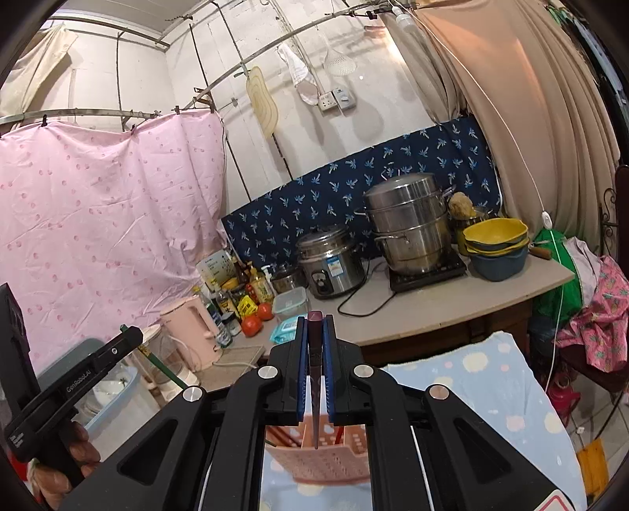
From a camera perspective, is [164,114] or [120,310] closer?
[120,310]

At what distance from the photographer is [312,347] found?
119 mm

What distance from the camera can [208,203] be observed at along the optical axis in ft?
3.94

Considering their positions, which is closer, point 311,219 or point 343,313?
point 343,313

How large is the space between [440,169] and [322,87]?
73.8cm

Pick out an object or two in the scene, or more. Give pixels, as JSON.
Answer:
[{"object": "dark-red chopstick", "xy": [315, 393]}]

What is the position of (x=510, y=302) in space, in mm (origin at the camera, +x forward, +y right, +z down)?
(511, 541, 104)

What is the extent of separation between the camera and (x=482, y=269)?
2.128 ft

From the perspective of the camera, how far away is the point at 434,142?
913 mm

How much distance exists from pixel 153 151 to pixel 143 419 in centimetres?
113.5

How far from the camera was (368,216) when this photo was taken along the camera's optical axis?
2.817 feet

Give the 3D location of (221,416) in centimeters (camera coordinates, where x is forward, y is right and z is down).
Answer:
(6.2, -3.0, 4.8)

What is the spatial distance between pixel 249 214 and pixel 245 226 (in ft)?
0.25

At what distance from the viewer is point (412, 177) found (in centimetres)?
71.5

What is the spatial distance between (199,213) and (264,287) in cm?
51.6

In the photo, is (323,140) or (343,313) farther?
(323,140)

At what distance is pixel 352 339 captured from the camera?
0.68 metres

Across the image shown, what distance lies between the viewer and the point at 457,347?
71.8cm
